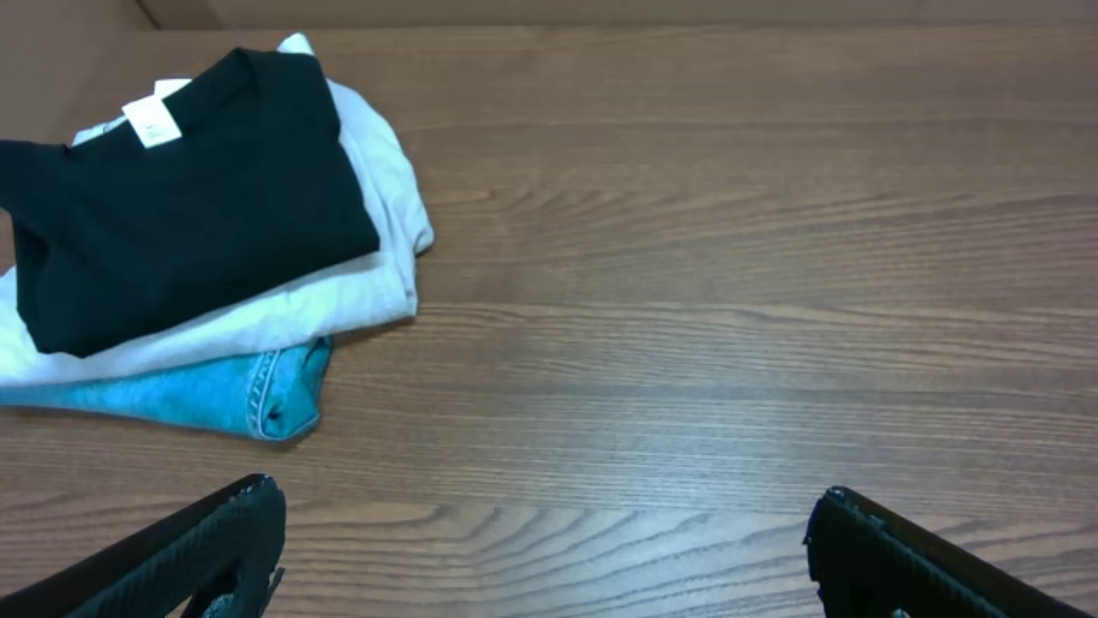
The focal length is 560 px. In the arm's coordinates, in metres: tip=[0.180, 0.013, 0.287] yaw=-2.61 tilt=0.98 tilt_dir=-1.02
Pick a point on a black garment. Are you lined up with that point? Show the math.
Black garment: at (165, 230)
Where the gripper would land, going straight down: (554, 598)
Offset right in the picture: about -0.262 m
Offset up in the picture: about 0.210 m
Picture right, in the arm's axes = (cos(yaw), sin(yaw)) = (cos(-2.61), sin(-2.61)) = (-0.862, -0.507)
Picture up, in the arm's axes = (-sin(yaw), cos(yaw)) = (0.507, -0.862)
Move = offset right * picture right + offset up * picture up = -0.262 * (-0.862, -0.507) + 0.210 * (0.507, -0.862) = (0.332, -0.048) m
Goal = tip + move = (0.180, 0.013) + (0.332, -0.048) = (0.512, -0.035) m
Length of the move = sqrt(0.332^2 + (-0.048)^2) = 0.335 m
Lined up (within 0.02 m)? 0.335 >= 0.02, so no
